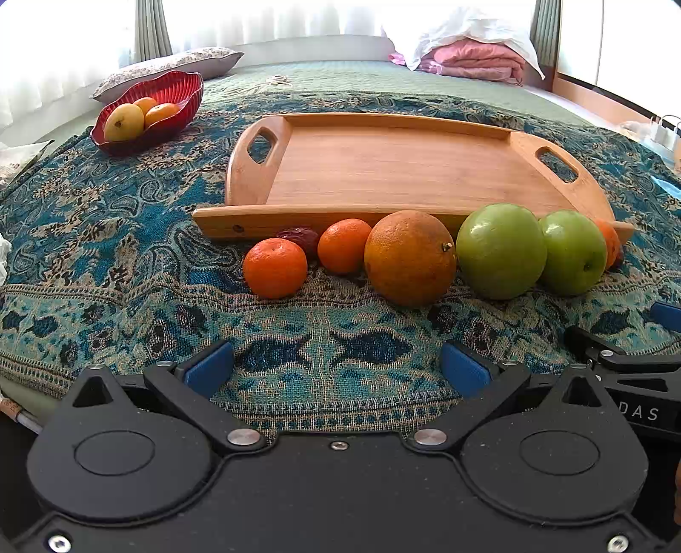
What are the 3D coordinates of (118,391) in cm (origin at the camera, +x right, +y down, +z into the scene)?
(-6.0, 3.4, 6.6)

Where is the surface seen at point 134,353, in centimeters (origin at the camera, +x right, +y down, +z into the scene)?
(-11.0, 4.6, 14.1)

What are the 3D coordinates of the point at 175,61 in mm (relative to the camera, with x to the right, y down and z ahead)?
(-692, -875, 1005)

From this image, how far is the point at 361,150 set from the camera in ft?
1.066

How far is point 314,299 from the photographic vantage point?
0.570 feet

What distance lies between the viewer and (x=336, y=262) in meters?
0.181

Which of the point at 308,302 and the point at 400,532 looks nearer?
the point at 400,532

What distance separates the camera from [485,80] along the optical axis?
1.138 metres

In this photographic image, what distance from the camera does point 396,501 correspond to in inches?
1.66

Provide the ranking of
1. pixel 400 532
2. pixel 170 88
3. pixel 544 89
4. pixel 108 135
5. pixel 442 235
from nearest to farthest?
pixel 400 532 < pixel 442 235 < pixel 108 135 < pixel 170 88 < pixel 544 89

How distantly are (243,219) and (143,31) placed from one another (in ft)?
5.758

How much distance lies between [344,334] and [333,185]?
0.489ft

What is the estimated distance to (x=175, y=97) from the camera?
483 mm

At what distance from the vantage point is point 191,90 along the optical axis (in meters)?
0.468

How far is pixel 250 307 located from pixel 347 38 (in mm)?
1737

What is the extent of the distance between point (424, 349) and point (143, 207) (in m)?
0.270

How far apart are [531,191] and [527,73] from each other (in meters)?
1.551

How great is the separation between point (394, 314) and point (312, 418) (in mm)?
71

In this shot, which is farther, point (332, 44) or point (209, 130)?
point (332, 44)

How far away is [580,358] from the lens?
0.137 meters

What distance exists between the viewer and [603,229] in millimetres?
179

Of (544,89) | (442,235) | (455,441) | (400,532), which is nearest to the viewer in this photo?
(400,532)
